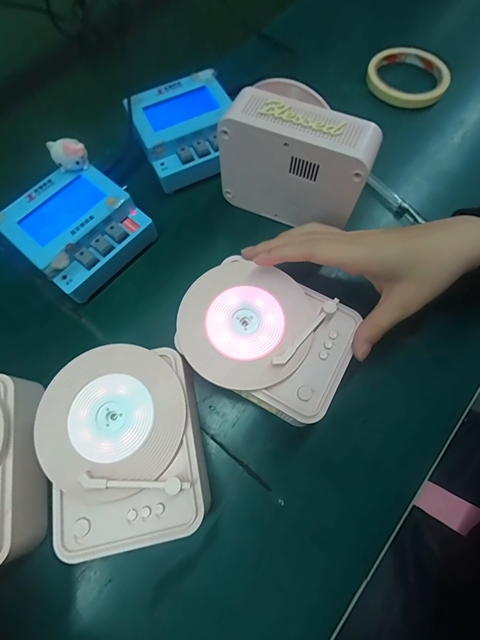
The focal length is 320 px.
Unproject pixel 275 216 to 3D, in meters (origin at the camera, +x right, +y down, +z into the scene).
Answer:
(0.036, -0.106, 0.325)

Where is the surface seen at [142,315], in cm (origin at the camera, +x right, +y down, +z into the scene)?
(-9.4, -0.5, 30.9)

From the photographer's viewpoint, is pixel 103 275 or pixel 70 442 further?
pixel 103 275

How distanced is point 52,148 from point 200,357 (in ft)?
0.74

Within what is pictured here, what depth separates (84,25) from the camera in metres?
0.42

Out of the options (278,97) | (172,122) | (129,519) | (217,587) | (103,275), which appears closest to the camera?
(129,519)

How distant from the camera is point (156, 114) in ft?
1.07

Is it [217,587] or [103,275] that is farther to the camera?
[103,275]

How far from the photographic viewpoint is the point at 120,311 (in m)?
0.30

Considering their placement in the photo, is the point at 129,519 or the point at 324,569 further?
the point at 324,569

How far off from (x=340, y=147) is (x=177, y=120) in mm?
181

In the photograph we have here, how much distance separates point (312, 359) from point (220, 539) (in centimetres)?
15.1

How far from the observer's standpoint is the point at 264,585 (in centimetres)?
23.1

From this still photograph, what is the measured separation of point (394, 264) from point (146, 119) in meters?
0.28

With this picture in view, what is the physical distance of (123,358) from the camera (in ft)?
0.77

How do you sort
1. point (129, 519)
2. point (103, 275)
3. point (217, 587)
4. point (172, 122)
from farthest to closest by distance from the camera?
1. point (172, 122)
2. point (103, 275)
3. point (217, 587)
4. point (129, 519)

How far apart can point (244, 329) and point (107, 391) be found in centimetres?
10.8

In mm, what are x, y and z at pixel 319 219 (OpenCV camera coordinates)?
(75, -95, 301)

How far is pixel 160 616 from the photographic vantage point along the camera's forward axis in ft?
0.73

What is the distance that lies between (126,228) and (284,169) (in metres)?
0.15

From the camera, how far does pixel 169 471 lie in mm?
211

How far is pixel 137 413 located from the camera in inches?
8.75

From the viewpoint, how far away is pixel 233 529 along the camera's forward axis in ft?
0.79
